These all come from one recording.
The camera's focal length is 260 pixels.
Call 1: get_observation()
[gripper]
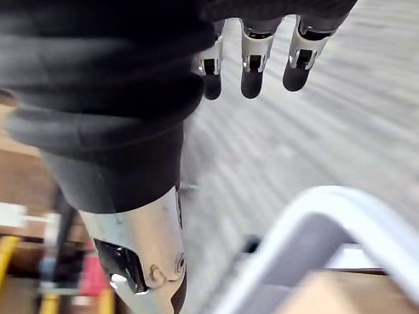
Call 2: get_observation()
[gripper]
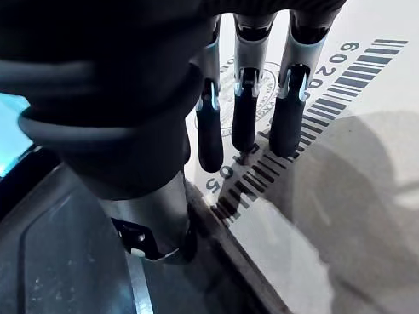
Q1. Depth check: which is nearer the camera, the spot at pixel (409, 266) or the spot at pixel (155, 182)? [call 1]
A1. spot at pixel (155, 182)

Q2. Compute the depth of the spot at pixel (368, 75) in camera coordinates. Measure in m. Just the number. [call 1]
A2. 0.804

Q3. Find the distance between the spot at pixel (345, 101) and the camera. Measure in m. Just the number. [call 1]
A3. 0.854

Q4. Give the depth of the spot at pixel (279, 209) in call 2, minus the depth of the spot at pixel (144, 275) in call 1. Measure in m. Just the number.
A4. 0.040

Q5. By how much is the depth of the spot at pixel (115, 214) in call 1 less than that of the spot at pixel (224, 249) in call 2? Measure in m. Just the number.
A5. 0.046

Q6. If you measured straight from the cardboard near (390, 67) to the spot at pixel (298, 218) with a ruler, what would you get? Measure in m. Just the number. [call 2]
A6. 0.093

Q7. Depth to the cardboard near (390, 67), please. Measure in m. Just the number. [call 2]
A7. 0.131

